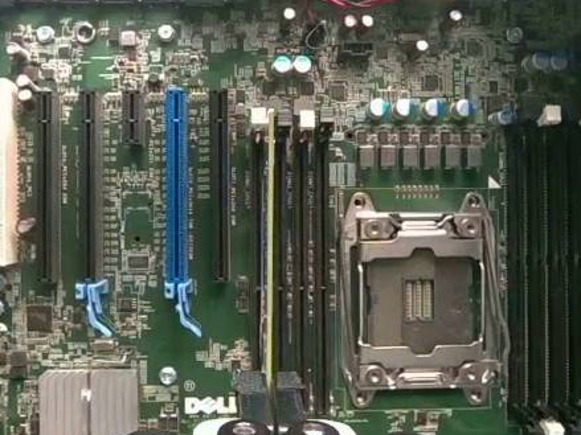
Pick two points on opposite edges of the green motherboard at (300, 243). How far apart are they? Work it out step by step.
Real span ≈ 27.0 cm
Opposite edges: (19, 248), (575, 240)
Span in pixels = √((575 - 19)² + (248 - 240)²) = 556 px
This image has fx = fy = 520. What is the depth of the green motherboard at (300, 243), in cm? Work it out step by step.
Depth = focal length · real span / span in pixels = 520 · 27.0 / 556 = 25.3 cm
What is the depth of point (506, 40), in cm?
25.6
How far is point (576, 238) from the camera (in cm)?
25.1
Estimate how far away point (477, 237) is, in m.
0.25
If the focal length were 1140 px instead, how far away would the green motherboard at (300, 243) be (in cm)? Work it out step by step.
Depth = focal length · real span / span in pixels = 1140 · 27.0 / 556 = 55.4 cm
